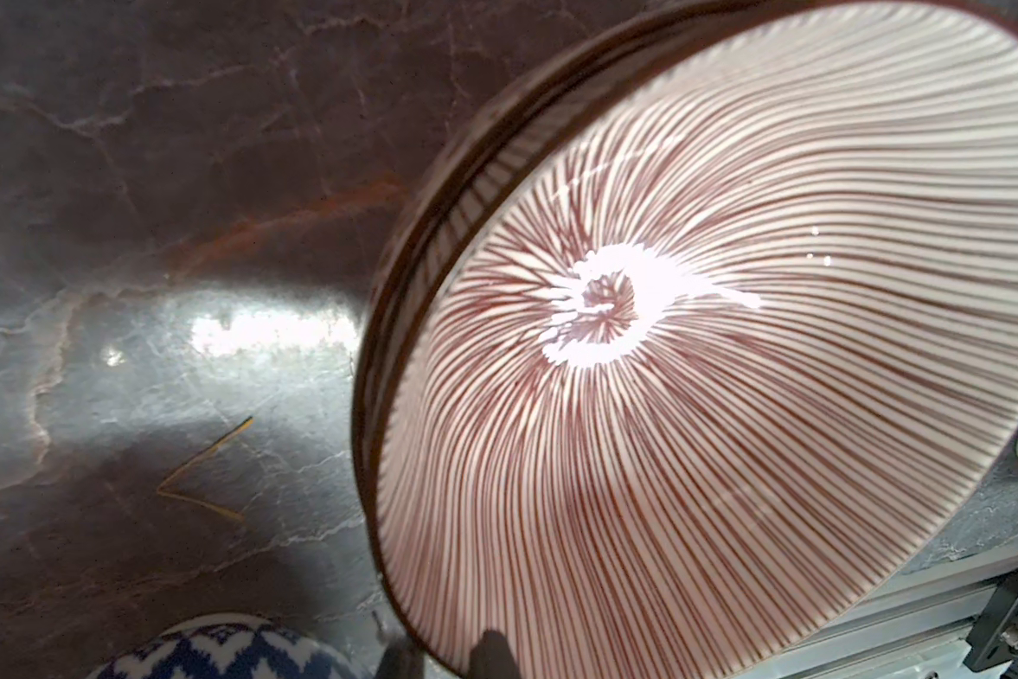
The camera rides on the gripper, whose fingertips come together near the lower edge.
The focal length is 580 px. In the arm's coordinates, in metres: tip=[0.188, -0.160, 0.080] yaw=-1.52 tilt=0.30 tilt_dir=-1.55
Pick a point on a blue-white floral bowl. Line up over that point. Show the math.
Blue-white floral bowl: at (231, 675)
Going straight down, the gripper lands at: (444, 653)
Offset right in the image ≈ -0.038 m
Offset up in the image ≈ -0.027 m
Image right, in the arm's axes = (cos(yaw), sin(yaw)) = (cos(-1.52), sin(-1.52)) = (0.051, -0.999)
Image up, in the arm's axes = (-sin(yaw), cos(yaw)) = (0.999, 0.051)
Move = offset right * image right + offset up * image up = -0.038 * (0.051, -0.999) + (-0.027) * (0.999, 0.051) = (-0.029, 0.037) m
Goal = tip + move = (0.188, -0.160) + (-0.029, 0.037) = (0.159, -0.123) m
Length of the move = sqrt((-0.029)^2 + 0.037^2) = 0.047 m
Already lined up (within 0.02 m)? 0.047 >= 0.02, so no
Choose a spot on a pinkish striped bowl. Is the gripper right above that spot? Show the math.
Pinkish striped bowl: at (733, 279)
Going straight down, the gripper lands at: (444, 653)
Offset right in the image ≈ 0.073 m
Offset up in the image ≈ 0.041 m
Image right, in the arm's axes = (cos(yaw), sin(yaw)) = (cos(-1.52), sin(-1.52)) = (0.051, -0.999)
Image up, in the arm's axes = (-sin(yaw), cos(yaw)) = (0.999, 0.051)
Move = offset right * image right + offset up * image up = 0.073 * (0.051, -0.999) + 0.041 * (0.999, 0.051) = (0.045, -0.071) m
Goal = tip + move = (0.188, -0.160) + (0.045, -0.071) = (0.233, -0.231) m
Length of the move = sqrt(0.045^2 + (-0.071)^2) = 0.084 m
Lined up (within 0.02 m)? 0.084 >= 0.02, so no
